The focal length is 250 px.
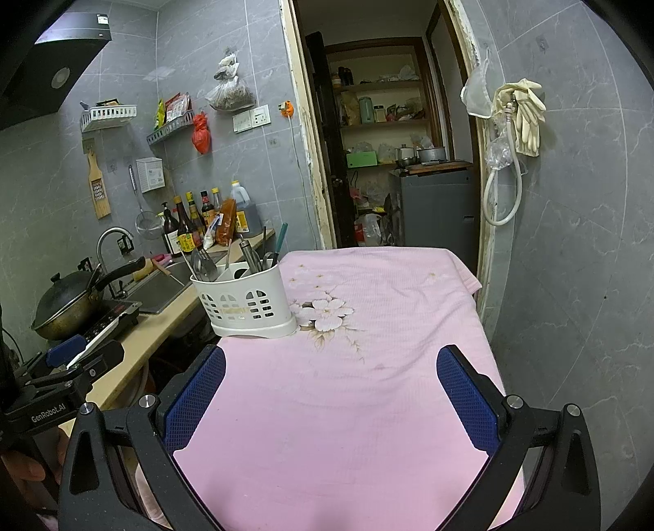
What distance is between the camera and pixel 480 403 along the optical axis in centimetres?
6.5

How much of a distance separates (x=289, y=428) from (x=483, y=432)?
10.39 inches

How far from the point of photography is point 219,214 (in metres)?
0.964

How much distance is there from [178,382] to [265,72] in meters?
1.109

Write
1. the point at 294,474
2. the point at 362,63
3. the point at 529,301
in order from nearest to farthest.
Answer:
1. the point at 294,474
2. the point at 529,301
3. the point at 362,63

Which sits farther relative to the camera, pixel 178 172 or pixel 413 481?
pixel 178 172

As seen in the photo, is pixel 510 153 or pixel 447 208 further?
pixel 447 208

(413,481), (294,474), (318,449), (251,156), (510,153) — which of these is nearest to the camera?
(413,481)

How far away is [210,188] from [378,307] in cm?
97.4

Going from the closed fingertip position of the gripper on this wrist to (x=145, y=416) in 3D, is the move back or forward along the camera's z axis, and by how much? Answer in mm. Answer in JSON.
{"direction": "back", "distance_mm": 75}

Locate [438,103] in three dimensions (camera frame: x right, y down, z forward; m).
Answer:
(0.888, -1.377, 1.521)

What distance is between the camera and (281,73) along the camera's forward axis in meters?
0.744

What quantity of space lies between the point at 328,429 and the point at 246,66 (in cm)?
120.7

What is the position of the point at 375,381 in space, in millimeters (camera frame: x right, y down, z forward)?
(63, 142, 312)

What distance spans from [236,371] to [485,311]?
1.149m

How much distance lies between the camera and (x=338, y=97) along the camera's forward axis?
173.8cm

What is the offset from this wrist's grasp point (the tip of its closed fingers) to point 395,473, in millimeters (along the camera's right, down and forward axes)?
(69, 167, 63)

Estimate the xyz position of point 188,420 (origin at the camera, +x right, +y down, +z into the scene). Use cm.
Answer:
(-4.9, 5.1, 6.8)

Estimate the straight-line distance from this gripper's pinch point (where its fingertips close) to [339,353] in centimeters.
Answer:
26.0

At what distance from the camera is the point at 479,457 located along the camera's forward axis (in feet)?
0.584

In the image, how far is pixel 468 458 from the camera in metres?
0.183

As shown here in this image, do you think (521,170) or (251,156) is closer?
(521,170)

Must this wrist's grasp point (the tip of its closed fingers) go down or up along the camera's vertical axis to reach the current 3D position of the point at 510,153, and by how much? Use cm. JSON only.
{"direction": "up", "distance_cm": 44.2}

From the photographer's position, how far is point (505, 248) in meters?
0.878

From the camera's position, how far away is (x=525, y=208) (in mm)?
700

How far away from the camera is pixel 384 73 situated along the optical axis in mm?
1619

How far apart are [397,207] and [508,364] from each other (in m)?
1.064
